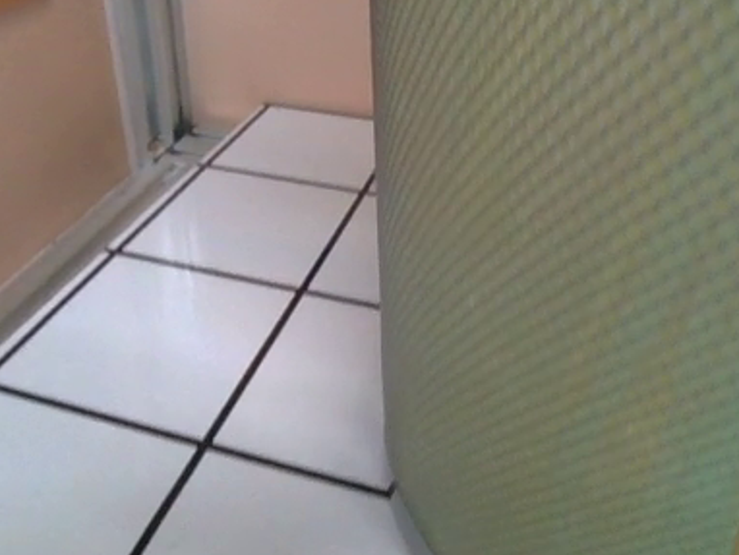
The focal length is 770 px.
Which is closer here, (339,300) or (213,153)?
(339,300)

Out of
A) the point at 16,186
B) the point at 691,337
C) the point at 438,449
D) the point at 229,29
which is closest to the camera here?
the point at 691,337

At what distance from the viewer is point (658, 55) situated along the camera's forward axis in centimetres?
10.5

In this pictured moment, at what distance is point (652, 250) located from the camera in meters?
0.120

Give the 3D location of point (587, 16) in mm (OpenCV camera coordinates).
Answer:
(31, -37, 108)

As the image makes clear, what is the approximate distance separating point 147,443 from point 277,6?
32.3cm

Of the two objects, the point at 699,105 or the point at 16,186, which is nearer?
the point at 699,105

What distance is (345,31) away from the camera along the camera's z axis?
49.7 cm

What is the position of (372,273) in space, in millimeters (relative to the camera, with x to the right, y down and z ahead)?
(1, -2, 369)

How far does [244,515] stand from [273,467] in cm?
2.2

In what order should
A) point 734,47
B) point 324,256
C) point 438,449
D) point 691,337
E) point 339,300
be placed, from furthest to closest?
point 324,256 → point 339,300 → point 438,449 → point 691,337 → point 734,47

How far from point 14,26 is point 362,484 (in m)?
0.310

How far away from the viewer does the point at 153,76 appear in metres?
0.506

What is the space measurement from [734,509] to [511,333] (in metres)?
0.050

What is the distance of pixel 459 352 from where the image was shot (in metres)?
0.167

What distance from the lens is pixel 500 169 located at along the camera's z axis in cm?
13.4

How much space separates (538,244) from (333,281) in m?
0.232

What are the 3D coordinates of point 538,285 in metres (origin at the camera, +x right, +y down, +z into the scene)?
(0.030, 0.001, 0.139)

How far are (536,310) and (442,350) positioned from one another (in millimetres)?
35

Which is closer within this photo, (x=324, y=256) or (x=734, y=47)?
(x=734, y=47)

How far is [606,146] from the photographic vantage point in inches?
4.57

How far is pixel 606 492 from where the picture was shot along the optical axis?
0.154m

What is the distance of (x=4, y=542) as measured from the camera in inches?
9.53
